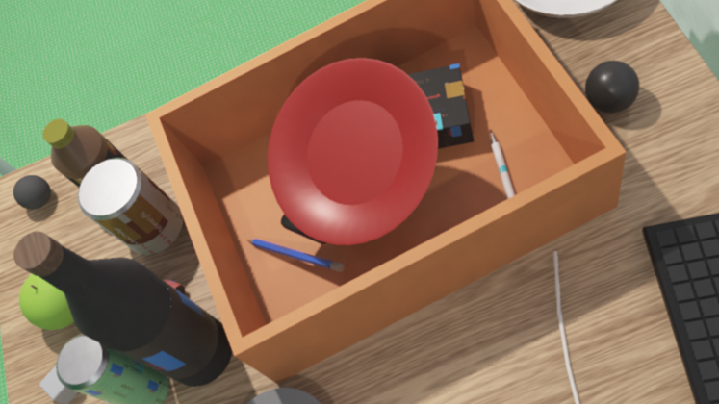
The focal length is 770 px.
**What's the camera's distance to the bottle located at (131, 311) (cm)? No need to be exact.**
65

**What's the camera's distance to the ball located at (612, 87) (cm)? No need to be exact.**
80

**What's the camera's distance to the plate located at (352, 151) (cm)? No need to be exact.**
78

